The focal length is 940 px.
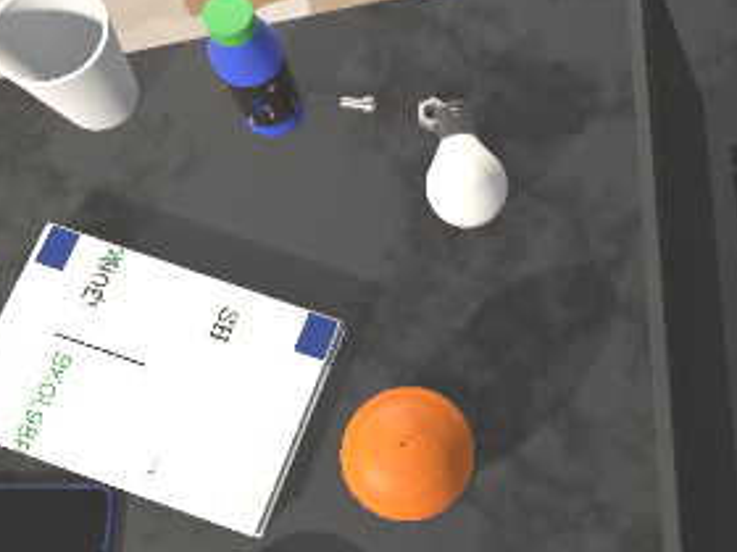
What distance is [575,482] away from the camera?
58.8 cm

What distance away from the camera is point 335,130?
68.6cm

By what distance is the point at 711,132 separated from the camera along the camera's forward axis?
0.635 meters

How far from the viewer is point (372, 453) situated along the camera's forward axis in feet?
1.774

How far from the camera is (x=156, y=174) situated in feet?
2.276

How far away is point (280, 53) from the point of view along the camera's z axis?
62.3 cm

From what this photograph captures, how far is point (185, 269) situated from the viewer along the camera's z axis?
0.648 m

